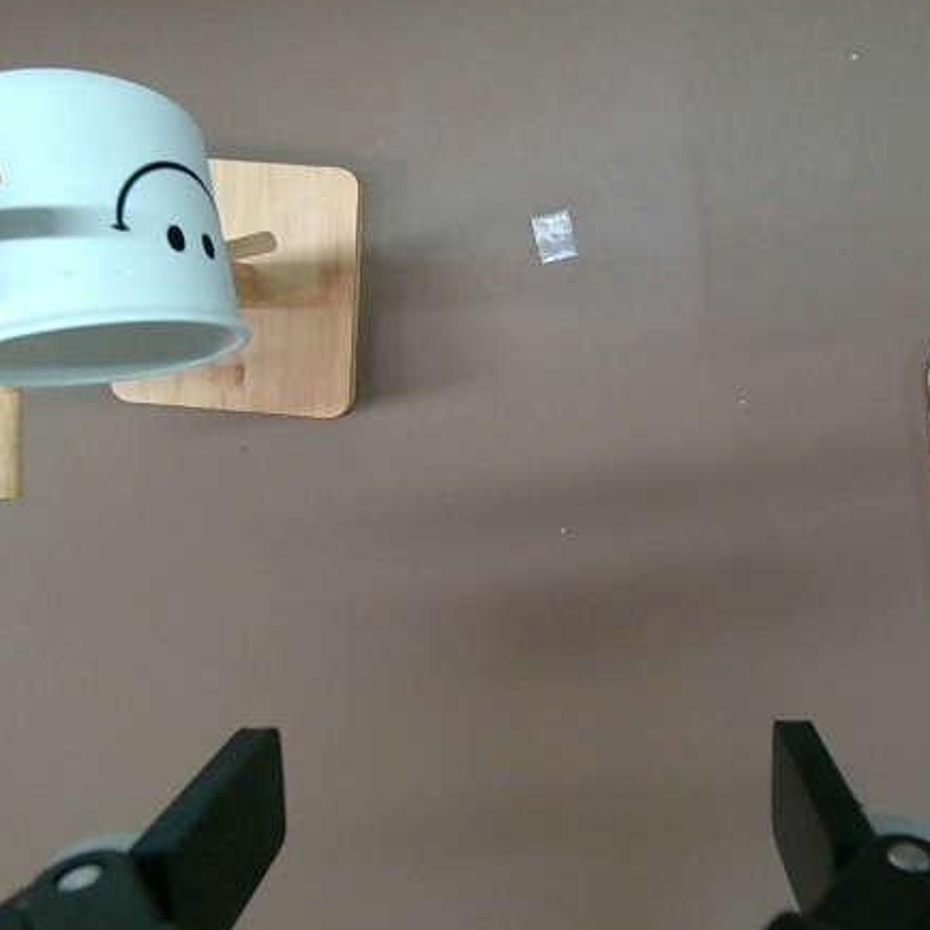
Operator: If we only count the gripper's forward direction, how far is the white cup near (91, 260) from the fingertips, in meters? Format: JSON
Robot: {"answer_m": 0.102}
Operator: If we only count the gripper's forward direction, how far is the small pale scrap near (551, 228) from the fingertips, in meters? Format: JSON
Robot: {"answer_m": 0.380}
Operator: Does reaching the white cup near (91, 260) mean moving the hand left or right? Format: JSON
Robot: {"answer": "left"}
